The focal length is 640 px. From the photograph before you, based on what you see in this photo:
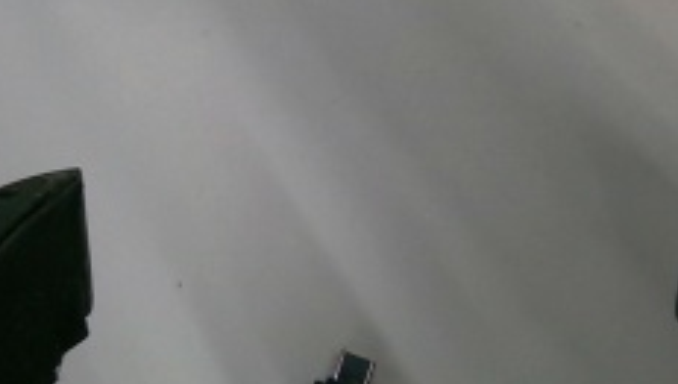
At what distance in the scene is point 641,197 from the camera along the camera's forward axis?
156 mm

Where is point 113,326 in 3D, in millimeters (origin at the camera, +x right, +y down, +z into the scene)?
(-54, 32, 153)

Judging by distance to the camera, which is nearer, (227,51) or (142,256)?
(142,256)

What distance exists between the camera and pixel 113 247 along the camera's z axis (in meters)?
0.160

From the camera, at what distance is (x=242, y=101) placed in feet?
0.569

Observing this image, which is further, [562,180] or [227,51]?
[227,51]

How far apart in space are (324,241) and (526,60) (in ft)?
0.242

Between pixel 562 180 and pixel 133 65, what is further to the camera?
pixel 133 65

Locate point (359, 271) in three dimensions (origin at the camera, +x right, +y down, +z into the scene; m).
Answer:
(0.005, 0.019, 0.154)

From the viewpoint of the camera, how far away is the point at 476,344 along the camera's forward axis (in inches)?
5.77

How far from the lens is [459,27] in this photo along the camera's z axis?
0.581 feet

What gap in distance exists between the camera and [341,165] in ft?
0.540

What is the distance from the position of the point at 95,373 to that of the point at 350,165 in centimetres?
7.9

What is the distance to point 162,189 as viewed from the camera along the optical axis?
16.5 centimetres

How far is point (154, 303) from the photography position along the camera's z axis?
0.155 meters

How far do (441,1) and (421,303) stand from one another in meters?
0.086

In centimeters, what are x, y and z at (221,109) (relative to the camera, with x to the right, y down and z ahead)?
(-3.2, -2.3, 17.3)

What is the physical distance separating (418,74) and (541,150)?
1.49 inches

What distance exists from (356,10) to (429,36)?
0.075ft

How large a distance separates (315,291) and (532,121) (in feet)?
0.231

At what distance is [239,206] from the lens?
16.2 cm
